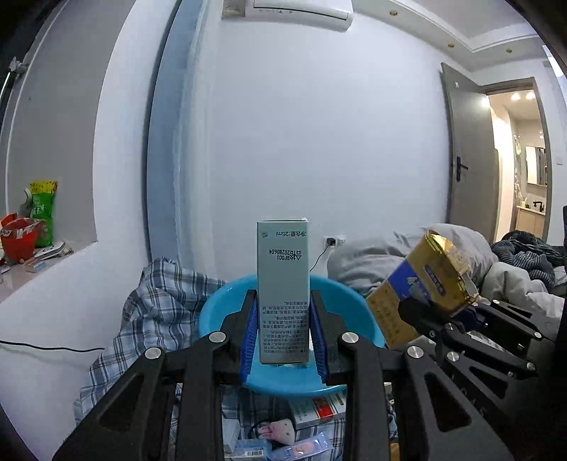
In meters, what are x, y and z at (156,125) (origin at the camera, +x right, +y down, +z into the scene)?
(-0.500, -0.447, 0.663)

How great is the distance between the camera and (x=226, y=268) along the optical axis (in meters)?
1.512

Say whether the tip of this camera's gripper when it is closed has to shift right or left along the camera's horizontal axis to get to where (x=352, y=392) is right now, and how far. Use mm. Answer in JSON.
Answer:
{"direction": "right", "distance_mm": 21}

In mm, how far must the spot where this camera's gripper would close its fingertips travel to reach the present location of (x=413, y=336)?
106

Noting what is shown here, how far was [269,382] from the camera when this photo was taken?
9.64 inches

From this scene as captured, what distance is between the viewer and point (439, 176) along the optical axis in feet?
5.007

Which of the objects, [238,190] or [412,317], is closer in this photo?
[412,317]

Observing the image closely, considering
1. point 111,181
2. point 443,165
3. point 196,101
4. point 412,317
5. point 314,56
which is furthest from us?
point 443,165

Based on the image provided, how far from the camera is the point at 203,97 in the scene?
71.3cm

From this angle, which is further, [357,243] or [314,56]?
[314,56]

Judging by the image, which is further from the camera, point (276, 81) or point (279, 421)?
point (276, 81)

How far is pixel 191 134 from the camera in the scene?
0.718m

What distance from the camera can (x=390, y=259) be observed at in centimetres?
49.4

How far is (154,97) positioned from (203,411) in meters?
0.987

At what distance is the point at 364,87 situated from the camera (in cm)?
126.5

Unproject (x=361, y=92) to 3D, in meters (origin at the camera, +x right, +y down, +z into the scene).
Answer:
(0.584, -1.096, 1.275)

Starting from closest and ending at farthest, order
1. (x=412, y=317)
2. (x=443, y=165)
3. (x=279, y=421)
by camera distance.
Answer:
(x=412, y=317) < (x=279, y=421) < (x=443, y=165)

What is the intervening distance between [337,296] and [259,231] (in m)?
0.438

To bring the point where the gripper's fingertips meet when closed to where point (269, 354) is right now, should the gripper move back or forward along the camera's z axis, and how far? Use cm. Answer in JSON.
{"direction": "back", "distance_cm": 2.5}

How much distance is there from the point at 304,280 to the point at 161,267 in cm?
42.5

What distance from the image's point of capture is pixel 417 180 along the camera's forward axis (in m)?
1.509

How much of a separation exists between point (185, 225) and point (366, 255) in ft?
2.205

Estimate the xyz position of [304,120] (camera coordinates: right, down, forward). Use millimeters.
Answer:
(144, -795, 1300)

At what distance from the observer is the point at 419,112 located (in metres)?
1.350

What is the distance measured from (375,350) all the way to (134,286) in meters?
0.848

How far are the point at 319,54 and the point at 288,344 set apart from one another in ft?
5.871

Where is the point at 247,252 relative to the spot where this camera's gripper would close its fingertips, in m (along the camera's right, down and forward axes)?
(-0.246, 0.058, 1.369)
